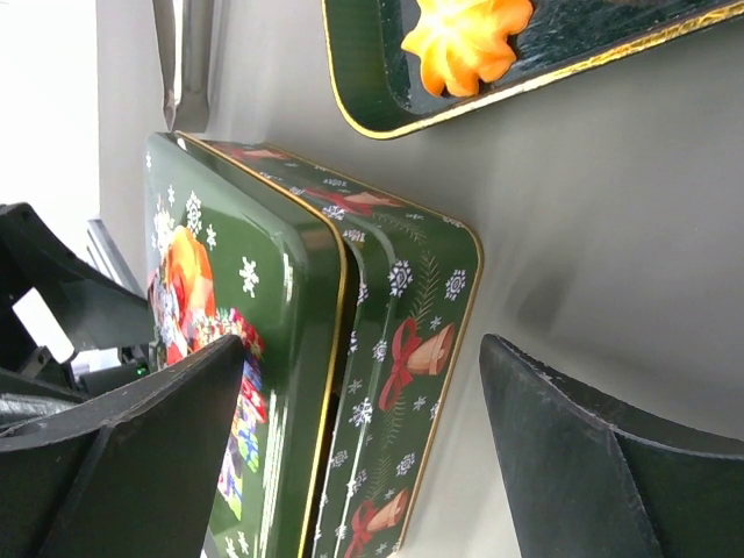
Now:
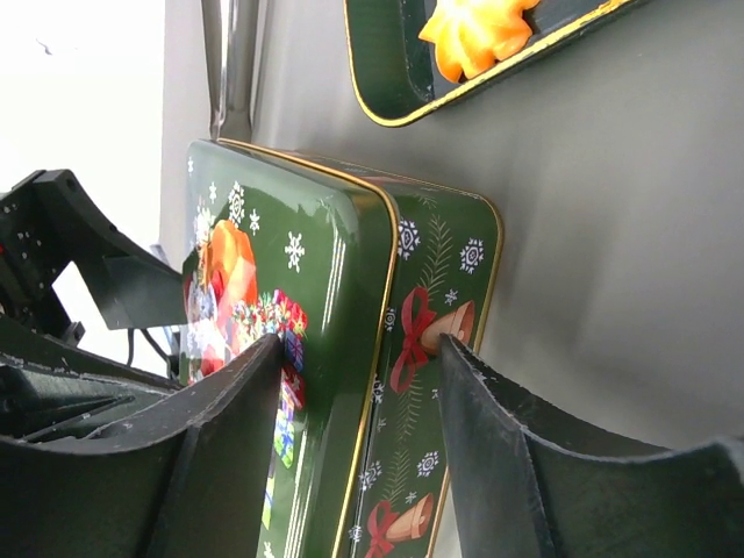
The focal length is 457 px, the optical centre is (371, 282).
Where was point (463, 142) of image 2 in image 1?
[443, 158]
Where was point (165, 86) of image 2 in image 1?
[104, 46]
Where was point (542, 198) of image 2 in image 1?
[522, 225]
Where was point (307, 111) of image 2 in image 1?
[273, 99]
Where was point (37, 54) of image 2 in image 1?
out of view
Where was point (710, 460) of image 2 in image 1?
on the gripper
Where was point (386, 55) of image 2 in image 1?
[365, 59]
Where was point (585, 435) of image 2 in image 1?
on the gripper
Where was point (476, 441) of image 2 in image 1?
on the gripper
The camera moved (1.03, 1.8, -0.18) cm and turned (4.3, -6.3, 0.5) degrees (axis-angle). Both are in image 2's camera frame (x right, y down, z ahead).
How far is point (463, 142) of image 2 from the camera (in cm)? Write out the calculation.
Match in image 1: (443, 158)
Lens distortion: small
Corrected for the turn = (443, 158) rotated by (-4.3, 6.3, -0.5) degrees = (493, 191)
Shift in y = 191 - 142 = 49 px
Pixels from centre = 191 - 282 = -91 px
Depth = (focal length * move down - pixels from centre * move ahead) / shift = (457 * 1.8 - (-91) * (-0.18)) / 49 = (822.6 - 16.38) / 49 = 806.22 / 49 = 16.5 cm
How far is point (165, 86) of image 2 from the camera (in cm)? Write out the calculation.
Match in image 1: (104, 46)
Lens distortion: small
Corrected for the turn = (104, 46) rotated by (-4.3, 6.3, -0.5) degrees = (173, 101)
Shift in y = 101 - 86 = 15 px
Pixels from centre = 101 - 282 = -181 px
Depth = (focal length * move down - pixels from centre * move ahead) / shift = (457 * 1.8 - (-181) * (-0.18)) / 15 = (822.6 - 32.58) / 15 = 790.02 / 15 = 52.7 cm
